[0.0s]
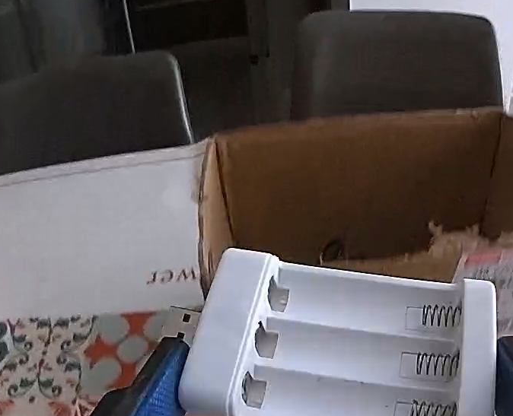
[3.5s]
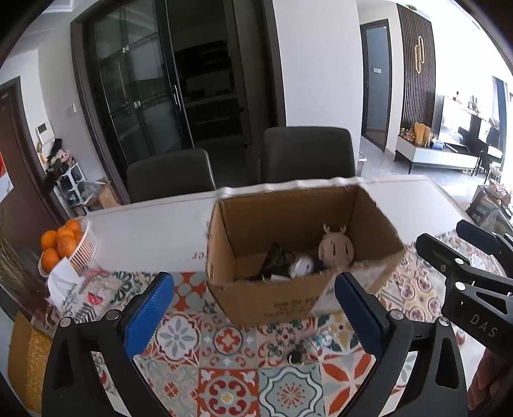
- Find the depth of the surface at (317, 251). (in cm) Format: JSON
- {"result_cm": 37.3}
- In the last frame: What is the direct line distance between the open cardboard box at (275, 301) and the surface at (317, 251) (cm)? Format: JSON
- {"result_cm": 18.4}
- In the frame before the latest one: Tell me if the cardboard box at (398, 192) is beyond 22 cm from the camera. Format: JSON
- {"result": true}
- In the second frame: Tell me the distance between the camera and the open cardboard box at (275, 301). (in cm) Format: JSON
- {"result_cm": 22.0}
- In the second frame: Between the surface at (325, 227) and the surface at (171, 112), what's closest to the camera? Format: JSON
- {"result": "surface at (325, 227)"}
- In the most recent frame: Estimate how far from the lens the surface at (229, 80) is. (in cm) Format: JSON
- {"result_cm": 261.8}
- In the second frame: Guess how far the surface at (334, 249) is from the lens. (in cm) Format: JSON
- {"result_cm": 31.7}
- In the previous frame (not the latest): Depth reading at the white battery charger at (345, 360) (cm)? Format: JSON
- {"result_cm": 11.1}
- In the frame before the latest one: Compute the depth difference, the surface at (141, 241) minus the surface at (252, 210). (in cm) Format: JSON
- {"result_cm": 12.5}
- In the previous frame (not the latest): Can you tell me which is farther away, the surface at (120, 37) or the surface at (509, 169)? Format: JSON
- {"result": "surface at (120, 37)"}
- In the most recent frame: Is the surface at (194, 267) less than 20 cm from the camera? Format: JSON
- {"result": false}
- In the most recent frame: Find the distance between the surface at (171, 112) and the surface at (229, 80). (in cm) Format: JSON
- {"result_cm": 200.6}
